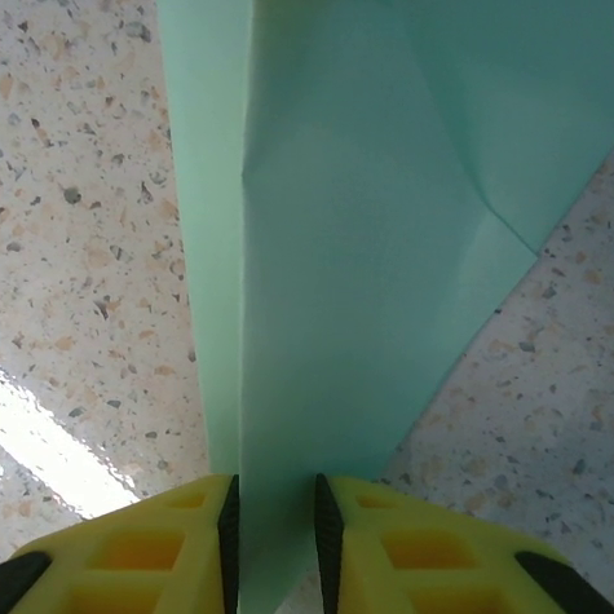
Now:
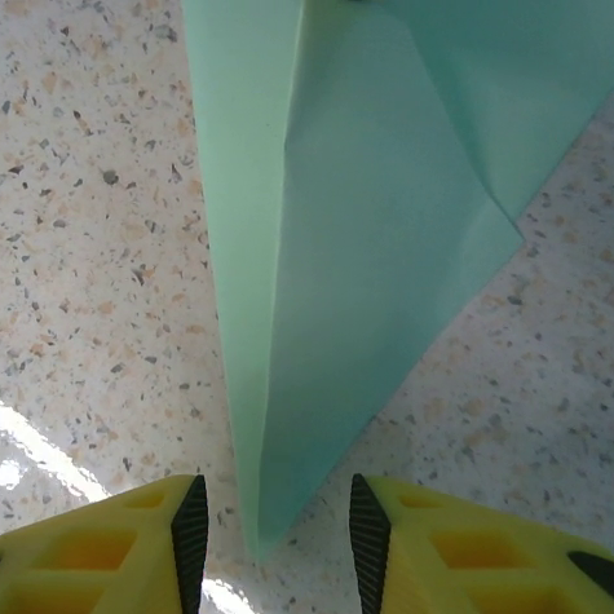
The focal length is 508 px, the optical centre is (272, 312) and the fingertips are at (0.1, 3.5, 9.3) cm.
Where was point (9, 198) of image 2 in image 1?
out of view
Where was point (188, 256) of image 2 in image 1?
[157, 288]
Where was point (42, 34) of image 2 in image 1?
out of view
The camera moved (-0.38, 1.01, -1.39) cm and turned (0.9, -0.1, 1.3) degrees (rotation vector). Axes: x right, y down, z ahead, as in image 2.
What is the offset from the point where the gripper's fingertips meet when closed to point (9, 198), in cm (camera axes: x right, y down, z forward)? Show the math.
Same point in image 1: out of view, so can't triangulate
Depth by eye ≈ 12.0 cm
Right of the camera = (x - centre x) · depth / focal length = (9 - 272) · 12.0 / 508 = -6.2 cm
Down from the camera = (y - centre y) · depth / focal length = (198 - 312) · 12.0 / 508 = -2.7 cm
From the fingertips = (right, down, depth) - fingertips = (-6.2, -2.7, 12.0) - (0.1, 3.5, 9.3) = (-6.3, -6.2, 2.7) cm
Between the fingers? no
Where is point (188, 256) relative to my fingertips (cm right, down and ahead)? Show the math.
Same point in image 1: (157, 288)
Lens distortion: small
Corrected for the turn = (157, 288) rotated by (-0.9, 0.1, -1.3) degrees = (158, 299)
Disparity in y = 299 - 256 = 43 px
Pixels from centre = 299 - 312 = -13 px
Depth = (focal length · move down - pixels from centre · move ahead) / disparity = (508 · 1.01 - (-13) · (-1.39)) / 43 = (513.08 - 18.07) / 43 = 495.01 / 43 = 11.5 cm
Right of the camera = (x - centre x) · depth / focal length = (188 - 272) · 11.5 / 508 = -1.9 cm
Down from the camera = (y - centre y) · depth / focal length = (256 - 312) · 11.5 / 508 = -1.3 cm
From the fingertips = (right, down, depth) - fingertips = (-1.9, -1.3, 11.5) - (0.1, 3.5, 9.3) = (-2.0, -4.8, 2.2) cm
Between the fingers? no
